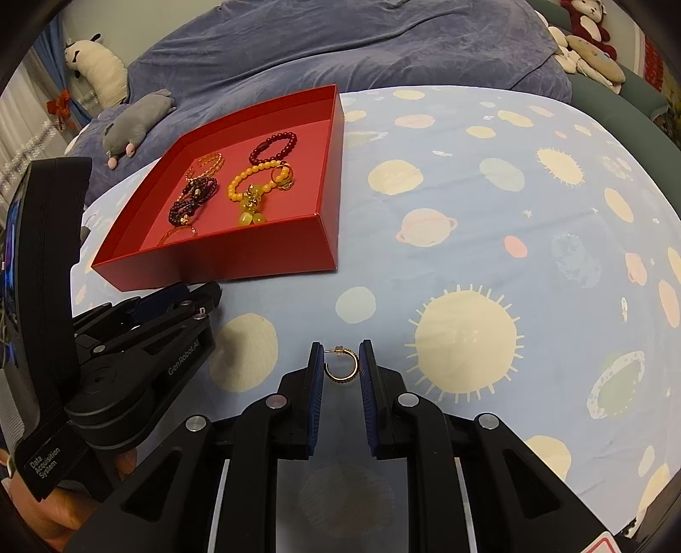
<question>Compare the spot at pixel (409, 144) with the spot at pixel (468, 237): which one is closer to the camera?</question>
<answer>spot at pixel (468, 237)</answer>
<question>How much distance separates the camera from the spot at pixel (538, 192), in cm?</question>
<answer>17.7</answer>
<question>For my depth test, please say which of the spot at pixel (150, 175) and the spot at pixel (358, 231) is the farther object.</question>
<answer>spot at pixel (150, 175)</answer>
